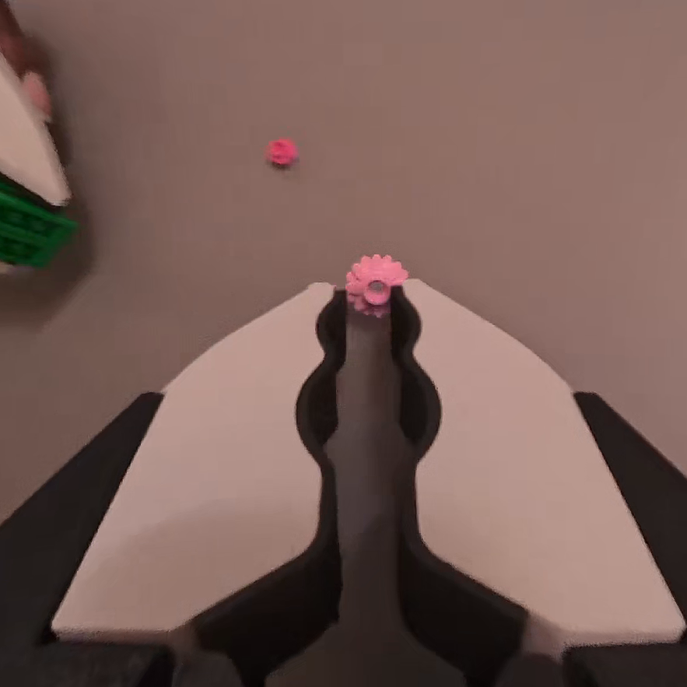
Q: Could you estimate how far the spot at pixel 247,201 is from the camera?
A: 18.1 centimetres.
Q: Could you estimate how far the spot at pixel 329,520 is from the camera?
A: 7.5 centimetres.
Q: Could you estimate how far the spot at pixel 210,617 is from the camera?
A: 6.6 centimetres.
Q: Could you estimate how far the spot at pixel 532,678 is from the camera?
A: 5.9 centimetres.
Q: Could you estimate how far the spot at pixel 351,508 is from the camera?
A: 15.3 centimetres.
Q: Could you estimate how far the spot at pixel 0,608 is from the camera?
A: 6.8 centimetres.
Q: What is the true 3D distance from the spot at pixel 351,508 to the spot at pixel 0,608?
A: 9.4 centimetres.
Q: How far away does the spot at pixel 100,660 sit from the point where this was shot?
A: 6.3 centimetres.
